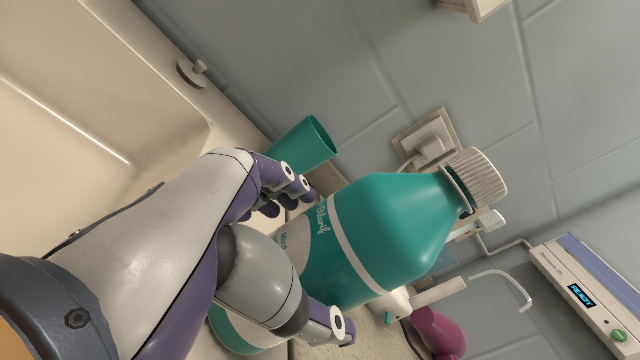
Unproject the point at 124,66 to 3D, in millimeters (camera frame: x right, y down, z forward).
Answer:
(-216, -125, 300)

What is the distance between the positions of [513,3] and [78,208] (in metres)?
0.619

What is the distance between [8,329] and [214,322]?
0.163 m

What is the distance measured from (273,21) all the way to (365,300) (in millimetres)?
380

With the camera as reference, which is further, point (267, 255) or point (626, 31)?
point (626, 31)

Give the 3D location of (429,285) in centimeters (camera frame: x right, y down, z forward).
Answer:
(33.5, 32.3, 83.3)

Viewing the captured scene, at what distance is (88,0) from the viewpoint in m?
0.278

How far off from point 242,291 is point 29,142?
0.319 meters

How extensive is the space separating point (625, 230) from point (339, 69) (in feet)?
2.565

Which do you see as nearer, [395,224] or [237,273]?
[237,273]

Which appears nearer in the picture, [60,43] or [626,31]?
[60,43]

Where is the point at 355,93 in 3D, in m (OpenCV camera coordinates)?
(0.060, -0.146, 0.461)

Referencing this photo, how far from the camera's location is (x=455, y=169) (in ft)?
0.530

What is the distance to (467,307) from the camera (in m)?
0.738

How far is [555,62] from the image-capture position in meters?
0.469

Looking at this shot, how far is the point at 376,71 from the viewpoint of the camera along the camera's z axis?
443 mm

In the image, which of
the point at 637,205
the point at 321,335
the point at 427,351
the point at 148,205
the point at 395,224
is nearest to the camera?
the point at 148,205

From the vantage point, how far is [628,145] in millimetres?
602

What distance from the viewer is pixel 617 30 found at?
448 millimetres

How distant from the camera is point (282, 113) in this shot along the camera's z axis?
46.7cm

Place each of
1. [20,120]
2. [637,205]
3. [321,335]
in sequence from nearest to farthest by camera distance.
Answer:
[321,335]
[20,120]
[637,205]

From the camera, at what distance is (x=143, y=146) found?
1.139 ft

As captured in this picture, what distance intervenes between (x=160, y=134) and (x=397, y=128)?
0.386 meters
